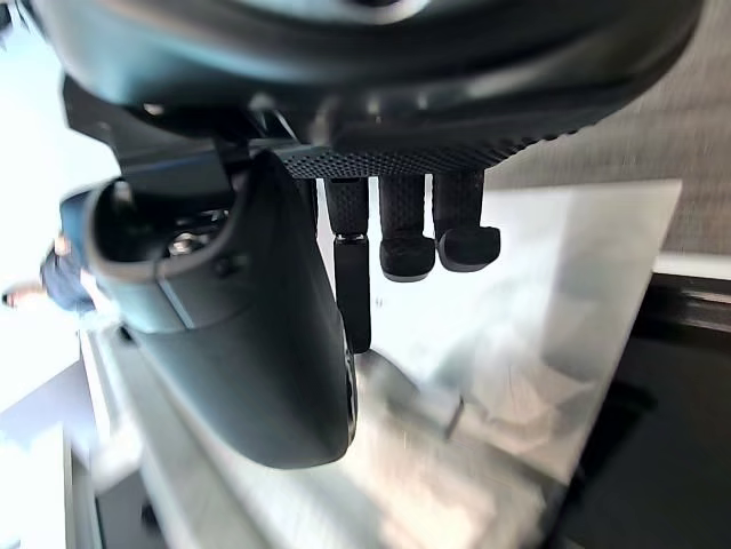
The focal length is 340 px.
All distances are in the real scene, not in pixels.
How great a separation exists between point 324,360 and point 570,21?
6.2 centimetres

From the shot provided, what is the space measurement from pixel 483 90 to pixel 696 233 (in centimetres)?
63.9

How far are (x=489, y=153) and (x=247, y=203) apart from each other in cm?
5.1

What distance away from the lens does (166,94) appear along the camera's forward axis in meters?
0.046

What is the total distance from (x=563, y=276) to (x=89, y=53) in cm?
15.2

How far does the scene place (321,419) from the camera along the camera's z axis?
0.228ft

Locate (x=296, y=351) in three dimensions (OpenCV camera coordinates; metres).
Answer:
(-0.013, 0.013, 0.060)

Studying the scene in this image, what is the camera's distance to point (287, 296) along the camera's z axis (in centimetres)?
5.6

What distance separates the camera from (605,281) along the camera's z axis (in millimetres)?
130

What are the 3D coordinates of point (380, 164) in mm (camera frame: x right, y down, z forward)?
(2, -28, 82)

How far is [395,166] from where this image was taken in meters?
0.085

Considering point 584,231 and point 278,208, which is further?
point 584,231

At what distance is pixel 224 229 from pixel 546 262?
0.135 m

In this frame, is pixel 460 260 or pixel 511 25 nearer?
pixel 511 25

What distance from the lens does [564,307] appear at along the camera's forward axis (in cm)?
13.8

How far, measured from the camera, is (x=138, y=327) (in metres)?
0.048

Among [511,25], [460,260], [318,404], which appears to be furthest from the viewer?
[460,260]

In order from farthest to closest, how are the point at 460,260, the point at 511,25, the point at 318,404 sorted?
the point at 460,260
the point at 318,404
the point at 511,25

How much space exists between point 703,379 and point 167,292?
167mm

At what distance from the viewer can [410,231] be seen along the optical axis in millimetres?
133

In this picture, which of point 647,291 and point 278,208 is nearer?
point 278,208

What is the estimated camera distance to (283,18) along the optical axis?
0.127 feet

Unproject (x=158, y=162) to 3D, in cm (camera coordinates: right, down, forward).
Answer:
(-3.1, -1.7, 4.9)
